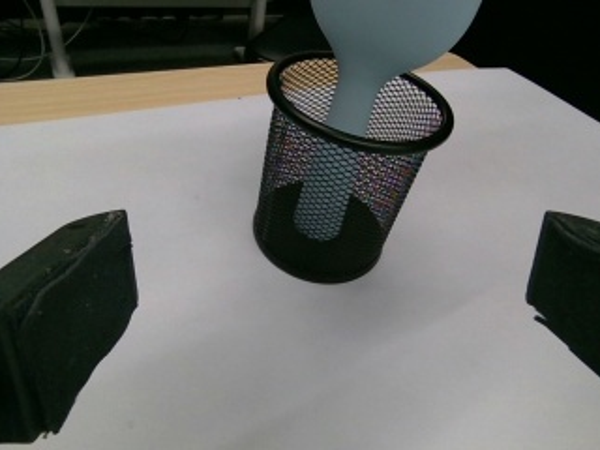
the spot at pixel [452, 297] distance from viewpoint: 0.244 m
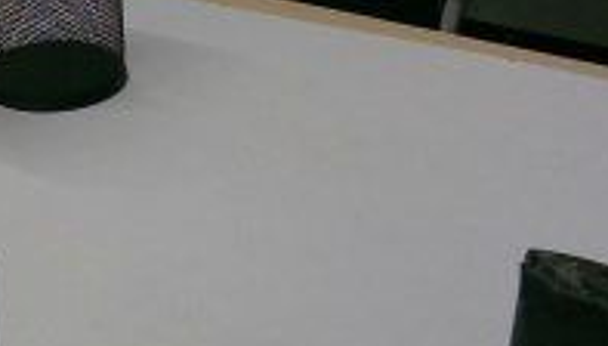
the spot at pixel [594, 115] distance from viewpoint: 0.393 m
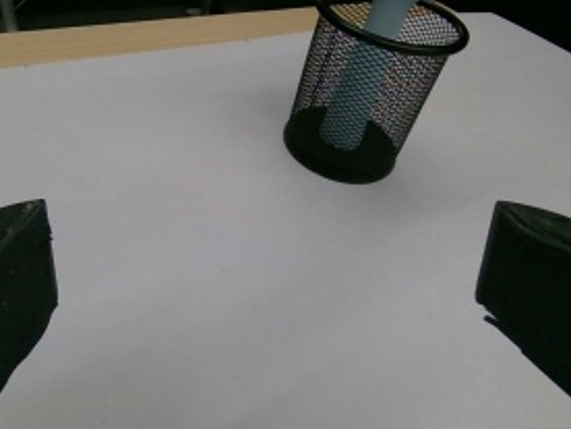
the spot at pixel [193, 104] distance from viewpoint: 0.334 m
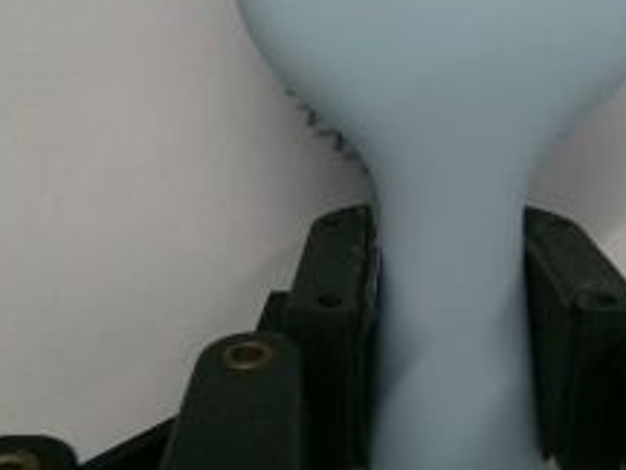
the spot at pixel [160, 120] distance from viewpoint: 0.134 m
